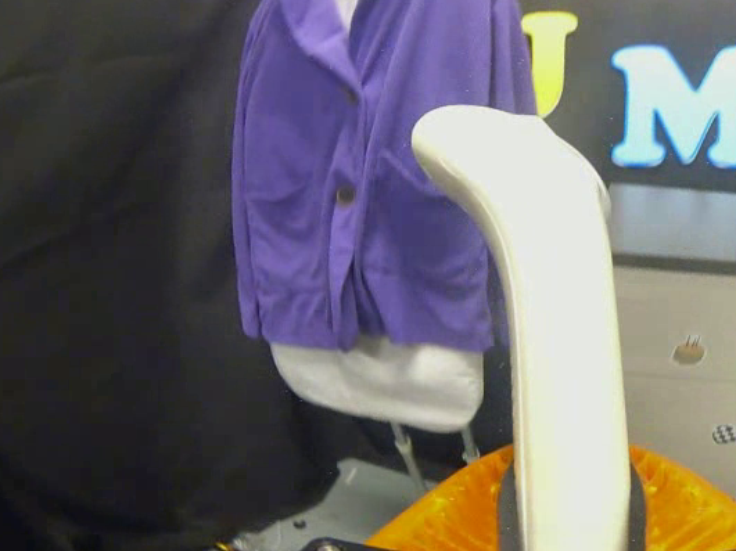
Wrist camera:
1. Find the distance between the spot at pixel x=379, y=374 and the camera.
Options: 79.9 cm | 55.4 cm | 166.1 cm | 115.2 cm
55.4 cm
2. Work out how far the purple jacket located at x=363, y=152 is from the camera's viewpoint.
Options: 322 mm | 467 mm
467 mm
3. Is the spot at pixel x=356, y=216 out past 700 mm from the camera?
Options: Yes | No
No
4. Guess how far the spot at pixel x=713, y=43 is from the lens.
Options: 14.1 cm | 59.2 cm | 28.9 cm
59.2 cm
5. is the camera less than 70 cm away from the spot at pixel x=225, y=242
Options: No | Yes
No
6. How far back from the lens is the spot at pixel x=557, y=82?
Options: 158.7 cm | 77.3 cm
77.3 cm
